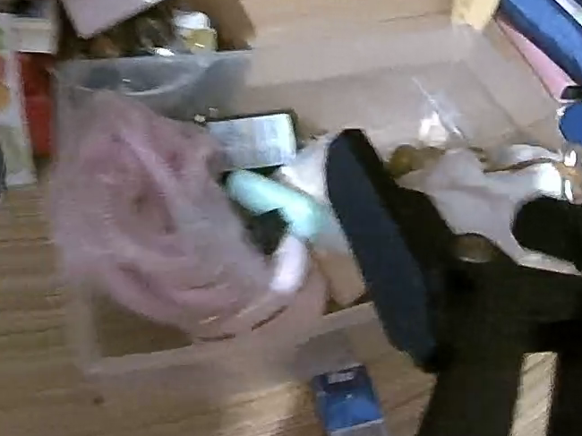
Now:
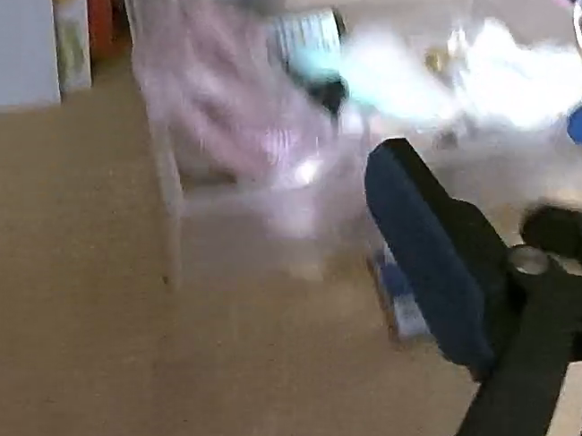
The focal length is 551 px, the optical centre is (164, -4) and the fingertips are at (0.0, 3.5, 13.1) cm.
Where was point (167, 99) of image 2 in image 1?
[85, 249]
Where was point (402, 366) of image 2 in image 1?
out of view
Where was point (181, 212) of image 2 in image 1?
[93, 371]
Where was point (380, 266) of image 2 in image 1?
[321, 391]
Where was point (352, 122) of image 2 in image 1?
[289, 263]
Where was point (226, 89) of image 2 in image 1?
[152, 232]
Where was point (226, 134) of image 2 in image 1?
[147, 287]
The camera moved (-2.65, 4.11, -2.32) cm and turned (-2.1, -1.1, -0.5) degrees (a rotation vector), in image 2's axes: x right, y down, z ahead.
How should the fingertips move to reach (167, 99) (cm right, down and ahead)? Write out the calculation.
Match in image 1: (85, 249)
Lens distortion: too large to triangulate
Estimated depth ~ 18.3 cm
Right of the camera = (x - centre x) * depth / focal length = (167 - 164) * 18.3 / 551 = 0.1 cm
Down from the camera = (y - centre y) * depth / focal length = (99 - (-4)) * 18.3 / 551 = 3.4 cm
From the fingertips = (right, down, depth) - fingertips = (0.1, 3.4, 18.3) - (0.0, 3.5, 13.1) = (0.1, -0.1, 5.2) cm
Between the fingers? no
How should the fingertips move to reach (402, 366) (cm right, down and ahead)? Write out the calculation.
Match in image 1: out of view, so can't triangulate
Estimated depth ~ 17.5 cm
Right of the camera ~ 9.9 cm
Down from the camera ~ 15.4 cm
From the fingertips = (right, down, depth) - fingertips = (9.9, 15.4, 17.5) - (0.0, 3.5, 13.1) = (9.9, 11.9, 4.4) cm
Between the fingers? no
